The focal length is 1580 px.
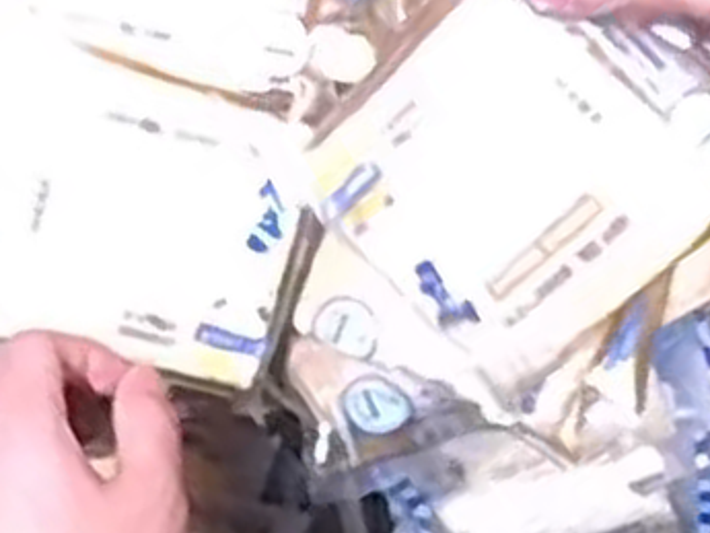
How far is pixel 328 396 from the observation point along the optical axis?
0.543 meters

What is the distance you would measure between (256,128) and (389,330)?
83 mm

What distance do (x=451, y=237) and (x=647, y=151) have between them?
67 millimetres

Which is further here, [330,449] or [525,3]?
[330,449]

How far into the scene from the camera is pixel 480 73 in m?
0.485

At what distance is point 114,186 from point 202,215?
0.103ft

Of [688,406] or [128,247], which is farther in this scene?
[688,406]

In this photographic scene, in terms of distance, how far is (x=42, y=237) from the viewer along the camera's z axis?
521 mm

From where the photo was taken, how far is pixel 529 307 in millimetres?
500

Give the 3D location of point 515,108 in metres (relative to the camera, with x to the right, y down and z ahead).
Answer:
(0.048, -0.048, 0.482)

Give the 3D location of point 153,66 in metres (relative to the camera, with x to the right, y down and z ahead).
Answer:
(-0.068, -0.068, 0.533)

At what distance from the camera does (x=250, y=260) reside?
534mm

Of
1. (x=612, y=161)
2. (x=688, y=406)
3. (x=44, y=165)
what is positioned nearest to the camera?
(x=612, y=161)

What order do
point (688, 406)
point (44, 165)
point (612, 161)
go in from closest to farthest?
point (612, 161) → point (44, 165) → point (688, 406)

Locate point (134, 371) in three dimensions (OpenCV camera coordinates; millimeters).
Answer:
(-72, 34, 514)

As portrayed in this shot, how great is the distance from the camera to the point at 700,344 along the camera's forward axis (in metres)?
0.735

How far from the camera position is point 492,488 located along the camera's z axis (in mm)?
739

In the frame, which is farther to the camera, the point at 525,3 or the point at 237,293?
the point at 237,293

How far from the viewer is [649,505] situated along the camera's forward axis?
2.505 feet

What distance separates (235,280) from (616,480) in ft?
0.924

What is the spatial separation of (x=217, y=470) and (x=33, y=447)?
324mm

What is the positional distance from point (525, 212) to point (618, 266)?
0.104 feet

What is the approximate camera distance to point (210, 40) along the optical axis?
1.735ft
